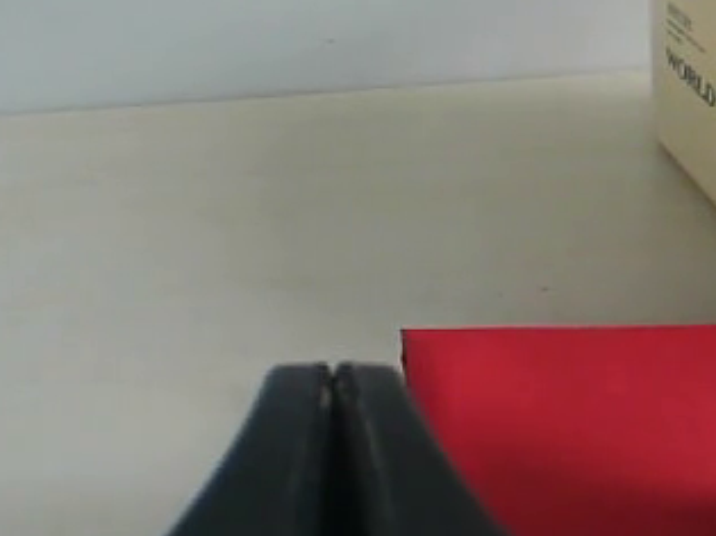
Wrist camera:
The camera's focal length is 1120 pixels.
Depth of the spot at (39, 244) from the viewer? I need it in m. 0.551 metres.
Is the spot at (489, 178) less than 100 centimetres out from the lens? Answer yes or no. Yes.
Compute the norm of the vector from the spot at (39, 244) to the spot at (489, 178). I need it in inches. 9.0 inches.
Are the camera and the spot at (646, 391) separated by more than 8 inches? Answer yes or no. Yes.
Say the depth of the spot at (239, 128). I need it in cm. 64.6 centimetres.
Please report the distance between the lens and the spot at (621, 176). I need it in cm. 56.6 centimetres.
